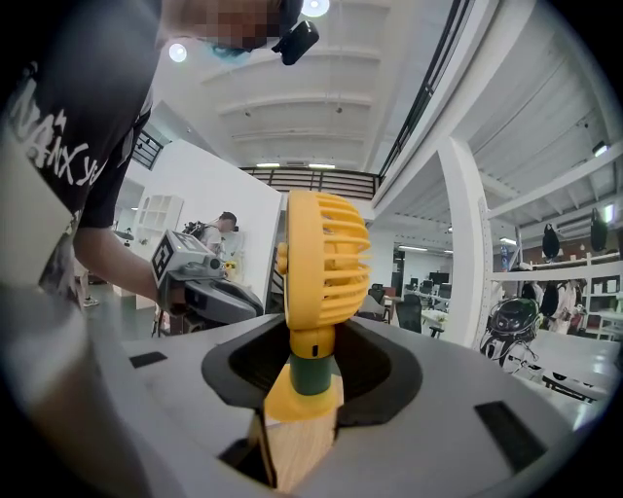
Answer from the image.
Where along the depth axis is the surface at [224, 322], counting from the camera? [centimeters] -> The surface at [224, 322] sits 15 centimeters from the camera.
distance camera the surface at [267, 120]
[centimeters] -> Looking through the camera, the surface at [267, 120] is about 428 centimeters away.
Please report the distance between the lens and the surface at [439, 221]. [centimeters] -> The surface at [439, 221] appears at a camera distance of 309 centimeters.
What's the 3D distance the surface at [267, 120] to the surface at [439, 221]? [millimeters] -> The surface at [439, 221] lies at a distance from the surface at [267, 120] of about 6444 millimeters.
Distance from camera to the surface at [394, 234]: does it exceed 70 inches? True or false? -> True
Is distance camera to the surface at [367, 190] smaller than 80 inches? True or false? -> False
